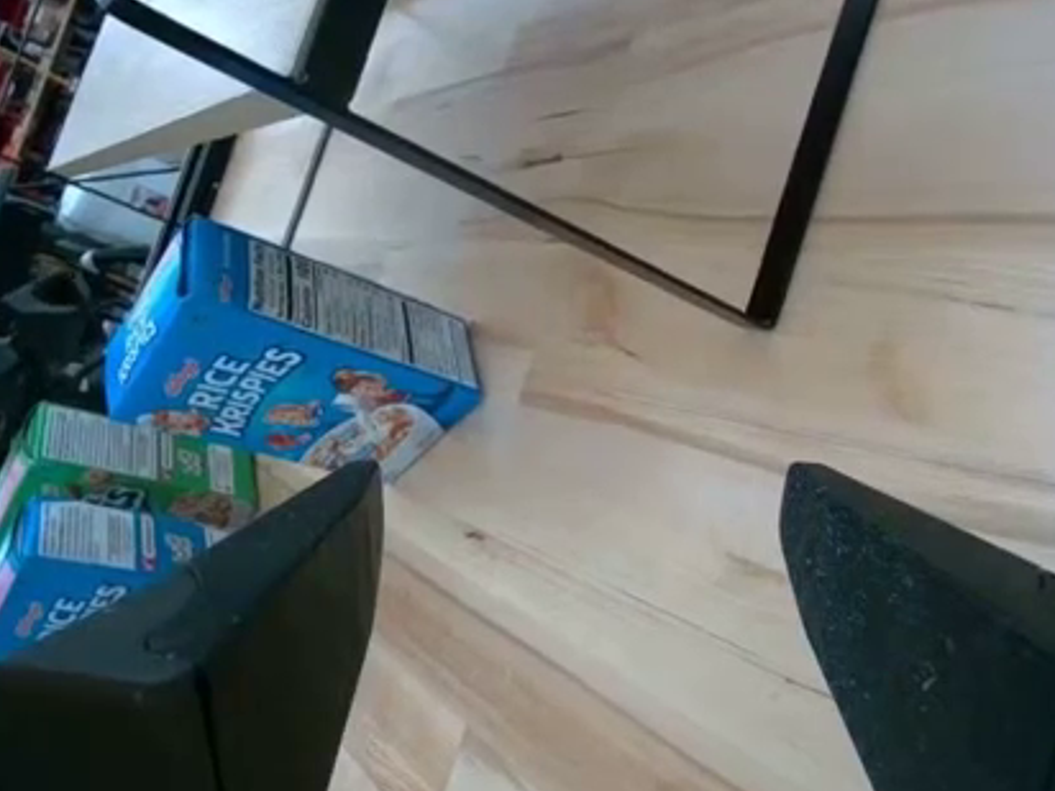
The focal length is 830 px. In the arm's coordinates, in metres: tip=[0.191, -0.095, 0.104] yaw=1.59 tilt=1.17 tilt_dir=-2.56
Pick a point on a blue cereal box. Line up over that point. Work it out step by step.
Blue cereal box: pixel (280, 362)
Going straight down, the gripper lands at: (986, 620)
Offset right in the image ≈ -0.173 m
Offset up in the image ≈ 0.108 m
Image right, in the arm's axes = (cos(yaw), sin(yaw)) = (cos(1.59), sin(1.59)) = (-0.019, 1.000)
Image up, in the arm's axes = (-sin(yaw), cos(yaw)) = (-1.000, -0.019)
Move = offset right × image right + offset up × image up = -0.173 × (-0.019, 1.000) + 0.108 × (-1.000, -0.019) = (-0.105, -0.175) m
Goal = tip + move = (0.191, -0.095) + (-0.105, -0.175) = (0.086, -0.270) m
Distance to move = √((-0.105)² + (-0.175)²) = 0.204 m
Lined up before the move (within 0.02 m)? 0.204 ≥ 0.02, so no
